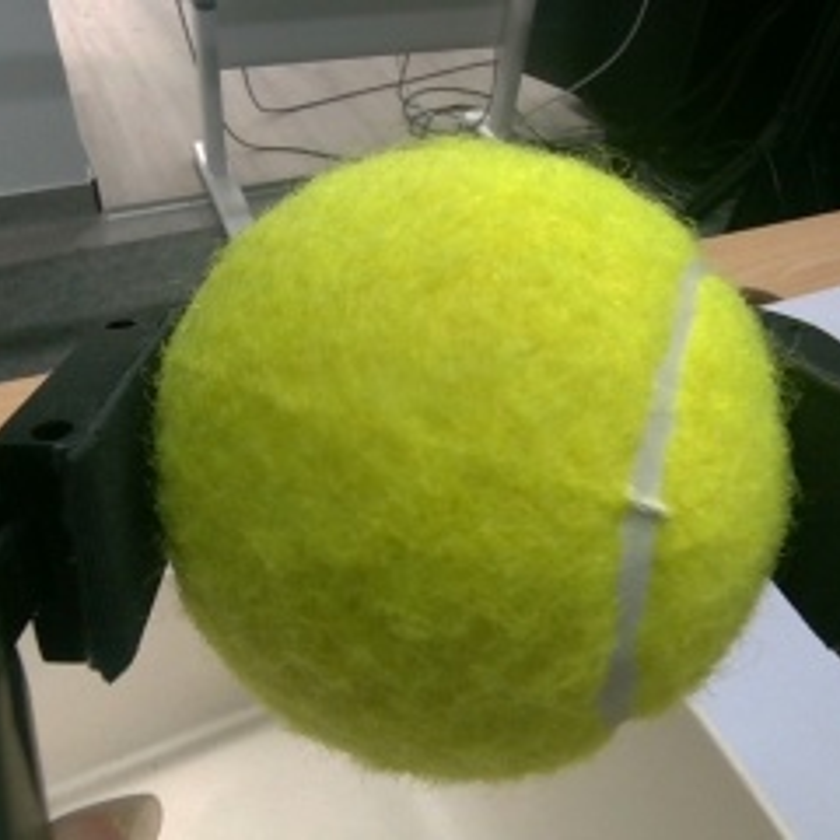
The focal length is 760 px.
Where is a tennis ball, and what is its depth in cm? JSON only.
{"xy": [467, 449], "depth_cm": 5.0}
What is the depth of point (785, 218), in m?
1.500
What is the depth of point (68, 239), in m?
1.598
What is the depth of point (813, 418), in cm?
8.7
